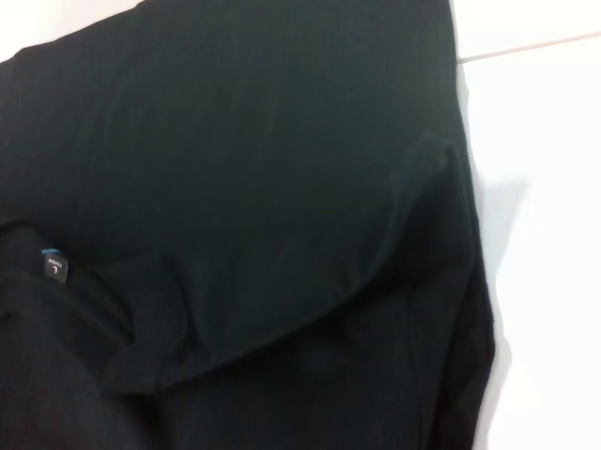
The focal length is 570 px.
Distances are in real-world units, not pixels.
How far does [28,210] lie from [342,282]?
0.912 feet

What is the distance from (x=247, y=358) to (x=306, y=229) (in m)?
0.079

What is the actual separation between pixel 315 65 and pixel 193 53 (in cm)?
12.8

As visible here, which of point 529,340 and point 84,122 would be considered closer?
point 529,340

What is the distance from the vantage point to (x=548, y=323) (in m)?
0.244

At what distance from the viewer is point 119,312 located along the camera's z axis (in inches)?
13.21

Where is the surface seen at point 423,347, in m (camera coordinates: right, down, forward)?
(0.053, 0.054, 0.255)

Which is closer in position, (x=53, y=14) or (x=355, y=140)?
(x=355, y=140)

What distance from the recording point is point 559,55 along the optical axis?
1.050 feet

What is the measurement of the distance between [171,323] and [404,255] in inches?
5.26

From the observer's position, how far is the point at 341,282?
0.285 m

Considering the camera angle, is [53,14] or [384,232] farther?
[53,14]

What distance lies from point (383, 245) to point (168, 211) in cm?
15.7

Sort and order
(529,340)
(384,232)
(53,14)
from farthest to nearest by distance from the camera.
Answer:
1. (53,14)
2. (384,232)
3. (529,340)

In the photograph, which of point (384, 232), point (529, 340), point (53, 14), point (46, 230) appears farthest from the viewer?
point (53, 14)

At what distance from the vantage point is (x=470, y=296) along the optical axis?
26.2cm

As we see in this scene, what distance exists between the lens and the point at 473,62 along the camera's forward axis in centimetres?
34.2

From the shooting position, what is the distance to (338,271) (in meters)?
0.290

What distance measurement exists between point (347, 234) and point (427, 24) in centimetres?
16.6

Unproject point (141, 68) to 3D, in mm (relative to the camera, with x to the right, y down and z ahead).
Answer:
(-142, -136, 494)

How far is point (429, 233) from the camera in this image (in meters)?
0.281

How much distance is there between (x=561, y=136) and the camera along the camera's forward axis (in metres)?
0.290

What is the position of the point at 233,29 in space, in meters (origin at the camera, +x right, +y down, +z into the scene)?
(-0.060, -0.163, 0.470)
